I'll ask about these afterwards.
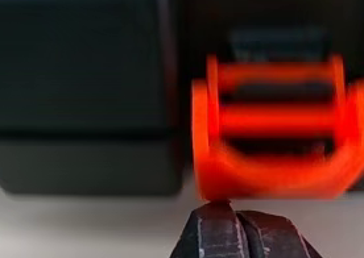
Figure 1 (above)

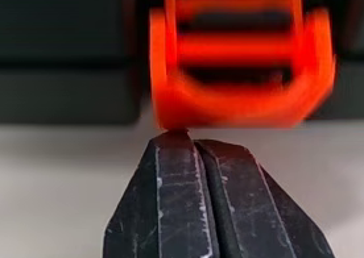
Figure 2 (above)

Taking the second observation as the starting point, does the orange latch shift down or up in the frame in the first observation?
Down.
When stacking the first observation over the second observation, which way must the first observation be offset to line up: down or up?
Up.
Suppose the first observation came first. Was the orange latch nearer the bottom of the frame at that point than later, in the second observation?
Yes.
